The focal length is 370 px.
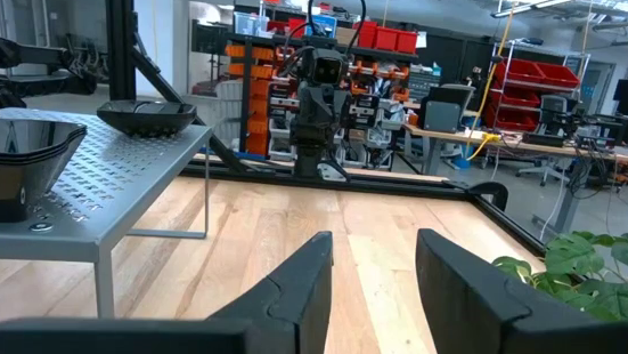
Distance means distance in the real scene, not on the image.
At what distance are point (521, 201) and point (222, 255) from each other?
11.034 ft

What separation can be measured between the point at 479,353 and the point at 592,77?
556.6 centimetres

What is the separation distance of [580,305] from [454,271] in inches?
14.01

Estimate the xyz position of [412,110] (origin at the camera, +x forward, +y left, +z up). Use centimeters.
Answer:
(246.8, -66.4, 45.0)

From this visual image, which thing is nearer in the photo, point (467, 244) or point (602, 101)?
point (467, 244)

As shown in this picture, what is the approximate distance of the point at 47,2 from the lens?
14.129ft

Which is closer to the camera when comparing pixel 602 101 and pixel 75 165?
pixel 75 165

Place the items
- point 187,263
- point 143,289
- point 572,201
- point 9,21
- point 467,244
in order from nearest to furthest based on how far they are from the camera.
point 143,289
point 187,263
point 467,244
point 572,201
point 9,21

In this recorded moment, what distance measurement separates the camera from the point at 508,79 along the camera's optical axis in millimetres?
3350

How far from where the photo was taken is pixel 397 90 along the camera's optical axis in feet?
7.583

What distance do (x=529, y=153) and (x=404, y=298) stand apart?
7.904 feet

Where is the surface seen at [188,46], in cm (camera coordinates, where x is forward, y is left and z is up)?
(453.8, 150.0, 156.8)

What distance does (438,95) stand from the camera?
7.708ft

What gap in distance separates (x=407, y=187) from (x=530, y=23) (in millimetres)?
4691

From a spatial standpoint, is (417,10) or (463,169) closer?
(463,169)

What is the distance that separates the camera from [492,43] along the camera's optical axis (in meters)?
4.293

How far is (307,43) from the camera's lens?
64.5 cm

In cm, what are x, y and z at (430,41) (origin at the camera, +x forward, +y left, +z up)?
(433.8, -138.9, 161.0)

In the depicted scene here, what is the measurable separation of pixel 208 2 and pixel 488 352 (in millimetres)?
5012

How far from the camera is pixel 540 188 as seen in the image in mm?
3621

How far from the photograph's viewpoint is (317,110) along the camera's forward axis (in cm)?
57.9

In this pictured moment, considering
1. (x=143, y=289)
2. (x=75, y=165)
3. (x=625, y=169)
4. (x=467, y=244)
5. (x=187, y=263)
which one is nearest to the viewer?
(x=75, y=165)

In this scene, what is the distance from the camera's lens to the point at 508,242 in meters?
0.602
